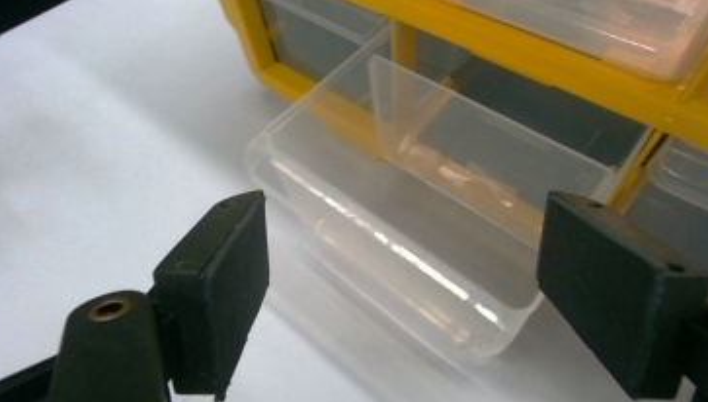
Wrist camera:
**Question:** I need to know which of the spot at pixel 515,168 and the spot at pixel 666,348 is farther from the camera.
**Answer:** spot at pixel 515,168

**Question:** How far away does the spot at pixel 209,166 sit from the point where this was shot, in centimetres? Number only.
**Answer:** 30.0

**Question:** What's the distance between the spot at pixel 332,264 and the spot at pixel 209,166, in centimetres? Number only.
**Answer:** 12.0

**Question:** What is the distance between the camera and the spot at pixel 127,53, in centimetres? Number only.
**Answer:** 38.3

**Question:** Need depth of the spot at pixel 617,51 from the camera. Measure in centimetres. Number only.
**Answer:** 14.4

